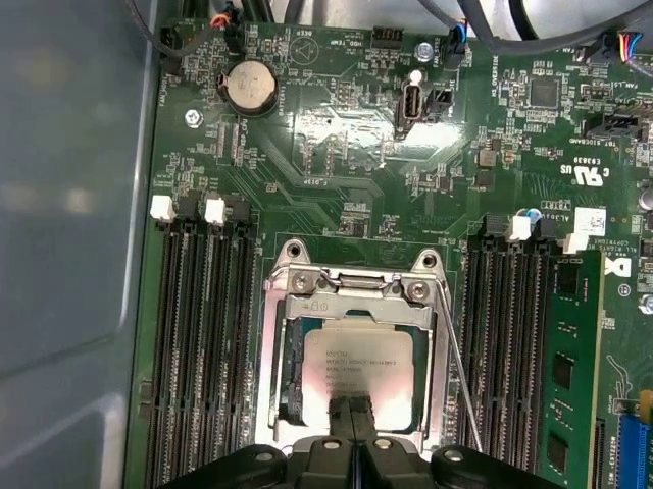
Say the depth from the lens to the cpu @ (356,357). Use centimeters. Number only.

15.7

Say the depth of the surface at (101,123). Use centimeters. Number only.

13.7

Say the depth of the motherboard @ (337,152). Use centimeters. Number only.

16.9

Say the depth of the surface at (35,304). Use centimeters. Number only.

11.1

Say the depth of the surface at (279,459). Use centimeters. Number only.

10.1

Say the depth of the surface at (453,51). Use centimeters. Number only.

15.8

